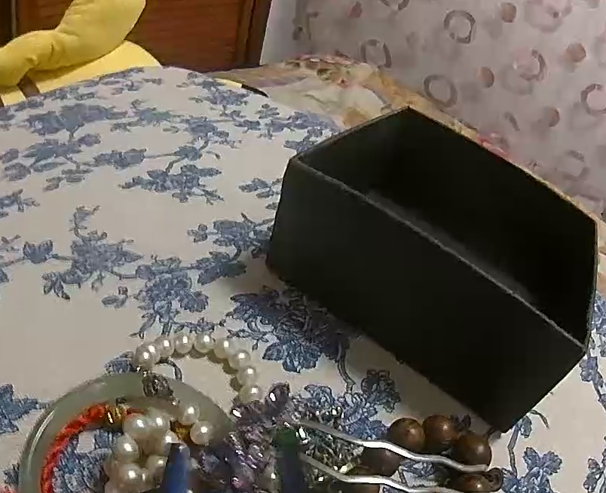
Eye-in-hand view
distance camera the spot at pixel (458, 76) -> 189.1 centimeters
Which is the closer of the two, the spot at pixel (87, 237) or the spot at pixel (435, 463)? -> The spot at pixel (435, 463)
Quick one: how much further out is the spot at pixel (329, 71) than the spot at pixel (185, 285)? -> 109.7 centimeters
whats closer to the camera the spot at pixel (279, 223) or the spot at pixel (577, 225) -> The spot at pixel (279, 223)
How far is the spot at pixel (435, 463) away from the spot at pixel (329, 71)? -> 128.1 centimeters
